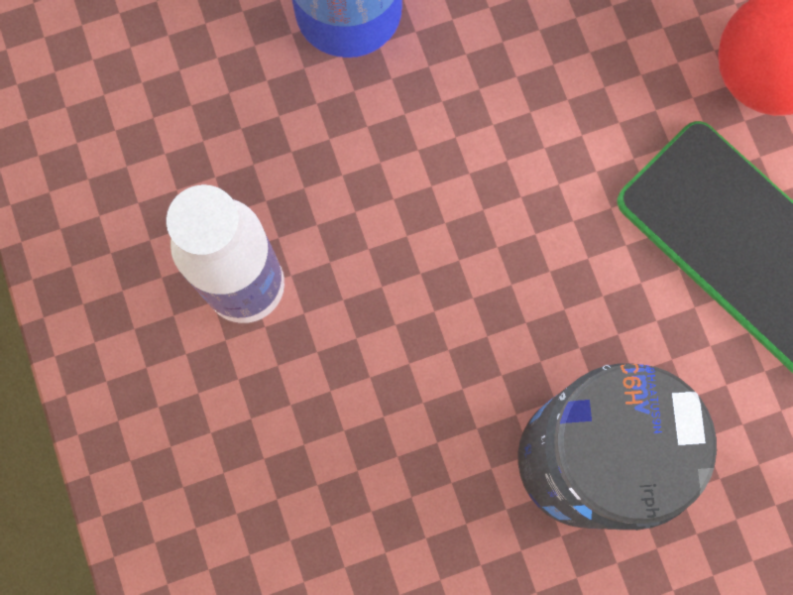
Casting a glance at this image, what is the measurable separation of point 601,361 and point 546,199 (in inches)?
3.61

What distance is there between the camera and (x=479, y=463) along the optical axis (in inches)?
22.57

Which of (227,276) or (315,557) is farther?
(315,557)

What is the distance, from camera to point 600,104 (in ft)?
2.005

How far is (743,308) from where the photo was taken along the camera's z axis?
22.85 inches

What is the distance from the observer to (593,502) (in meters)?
0.438

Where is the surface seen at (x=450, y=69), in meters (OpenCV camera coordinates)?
(0.030, -0.126, 0.615)

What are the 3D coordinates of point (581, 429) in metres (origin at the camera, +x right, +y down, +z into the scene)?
(0.073, 0.053, 0.443)

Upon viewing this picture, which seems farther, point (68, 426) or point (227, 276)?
point (68, 426)

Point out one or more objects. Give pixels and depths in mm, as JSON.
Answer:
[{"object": "jar", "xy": [619, 449], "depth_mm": 441}]

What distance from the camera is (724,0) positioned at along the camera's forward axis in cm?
62.3

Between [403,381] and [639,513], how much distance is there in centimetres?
17.6

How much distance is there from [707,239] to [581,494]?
205 mm

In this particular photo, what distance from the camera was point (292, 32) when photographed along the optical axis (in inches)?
24.40

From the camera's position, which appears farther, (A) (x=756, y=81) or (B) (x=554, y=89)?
(B) (x=554, y=89)

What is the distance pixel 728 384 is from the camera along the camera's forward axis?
581 mm

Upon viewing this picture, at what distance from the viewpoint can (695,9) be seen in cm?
62.2

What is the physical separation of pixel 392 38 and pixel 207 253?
0.704 ft
